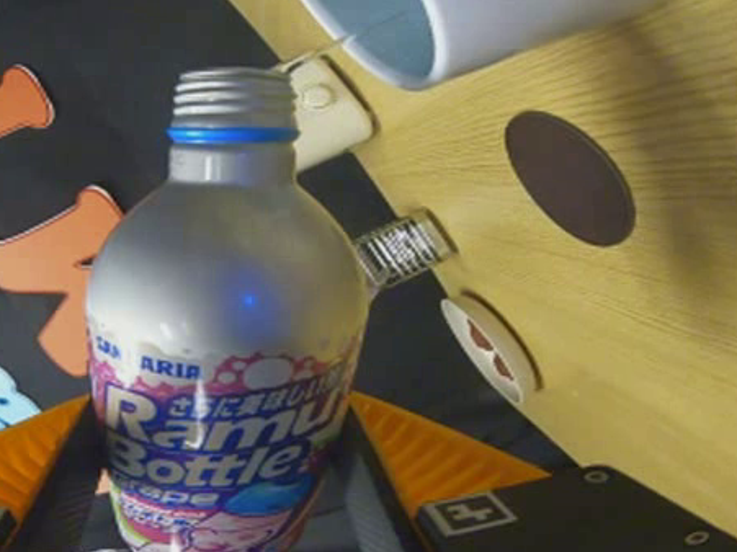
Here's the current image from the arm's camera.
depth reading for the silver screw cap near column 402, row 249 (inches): 27.3
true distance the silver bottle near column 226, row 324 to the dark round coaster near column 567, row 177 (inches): 11.8
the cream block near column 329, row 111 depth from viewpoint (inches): 20.9
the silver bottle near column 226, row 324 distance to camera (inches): 3.9
